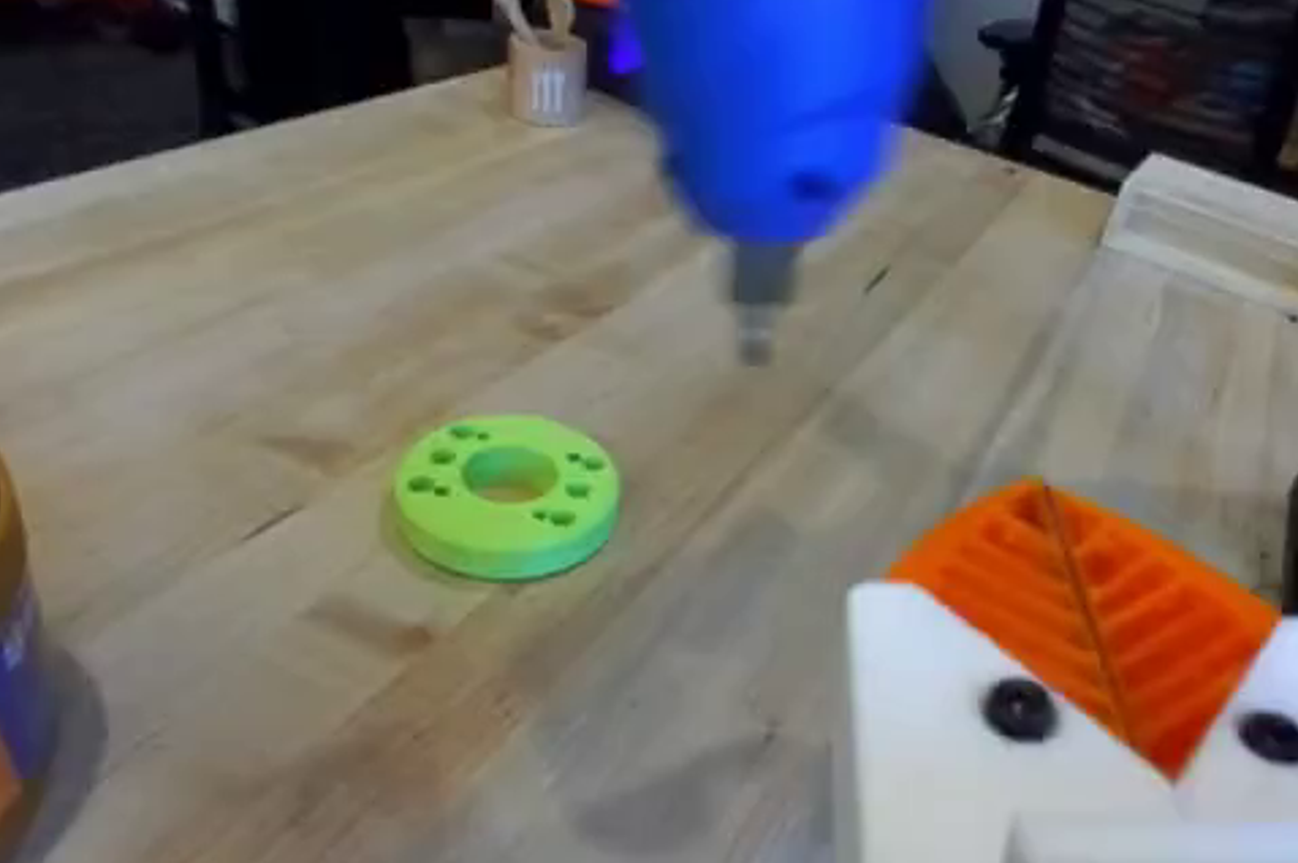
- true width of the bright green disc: 8.7 cm.
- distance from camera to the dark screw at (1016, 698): 11.5 cm.
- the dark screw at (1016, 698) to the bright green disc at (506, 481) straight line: 35.2 cm.
